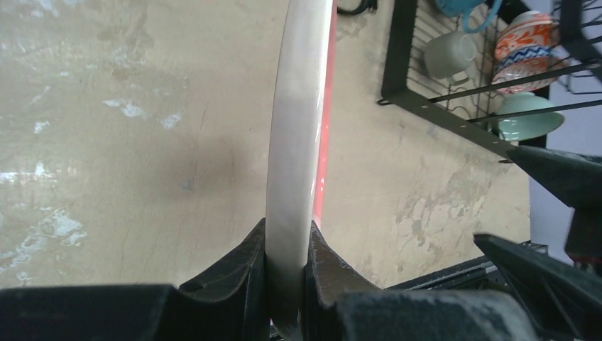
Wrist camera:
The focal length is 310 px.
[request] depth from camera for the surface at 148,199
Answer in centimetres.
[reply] About 30.8 centimetres.
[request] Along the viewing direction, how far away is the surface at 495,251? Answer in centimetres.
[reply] About 18.7 centimetres.
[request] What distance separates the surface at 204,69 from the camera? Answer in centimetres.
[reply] About 33.8 centimetres.
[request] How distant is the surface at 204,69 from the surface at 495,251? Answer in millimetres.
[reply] About 319 millimetres.
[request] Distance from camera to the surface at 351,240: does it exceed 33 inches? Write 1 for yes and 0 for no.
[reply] 0
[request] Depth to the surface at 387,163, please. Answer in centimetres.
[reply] About 48.2 centimetres.
